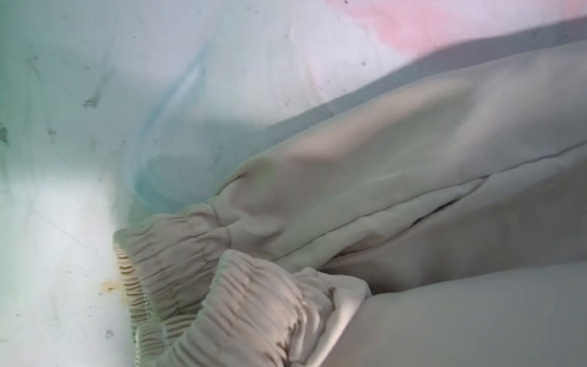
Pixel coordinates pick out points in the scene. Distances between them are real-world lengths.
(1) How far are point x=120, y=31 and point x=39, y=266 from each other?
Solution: 11.4 centimeters.
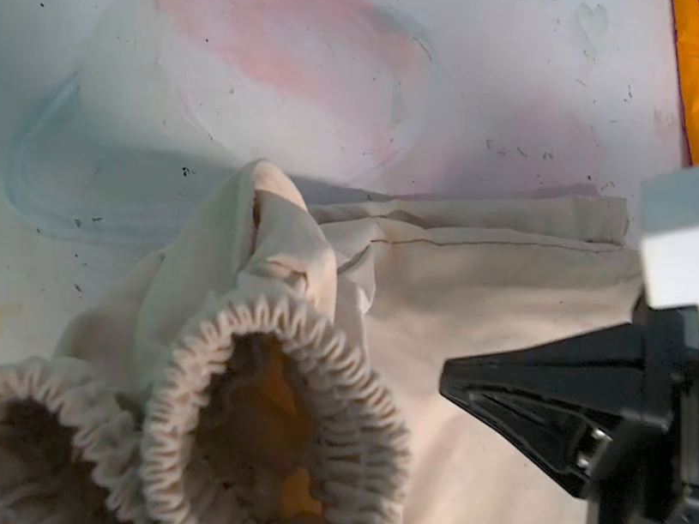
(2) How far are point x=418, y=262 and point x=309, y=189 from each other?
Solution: 8.0 centimeters.
